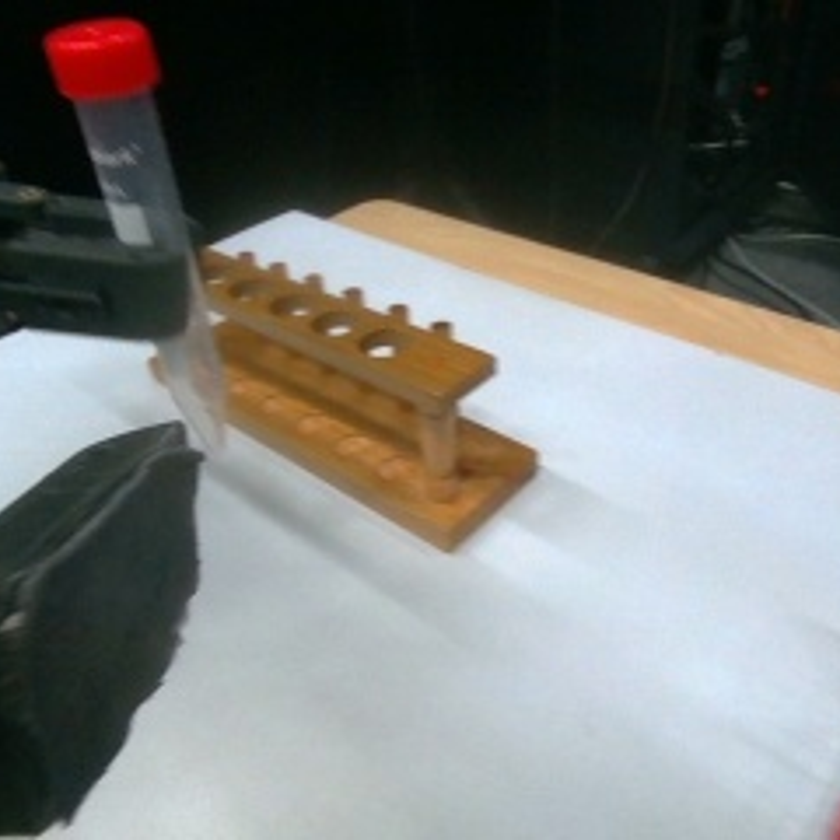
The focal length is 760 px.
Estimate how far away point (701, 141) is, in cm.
167.0
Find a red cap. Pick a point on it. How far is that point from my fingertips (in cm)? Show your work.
Where the fingertips would meet: pixel (511, 463), depth ≈ 11.2 cm
Red cap: pixel (103, 61), depth ≈ 16.5 cm
Forward = object depth - fingertip depth = 16.5 - 11.2 = 5.3 cm
Right of the fingertips ≈ -8.5 cm
Down from the fingertips ≈ -8.5 cm
Total distance = √(forward² + right² + down²) = √(5.3² + (-8.5)² + (-8.5)²) = 13.1 cm
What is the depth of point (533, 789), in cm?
25.0
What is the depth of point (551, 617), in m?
0.305
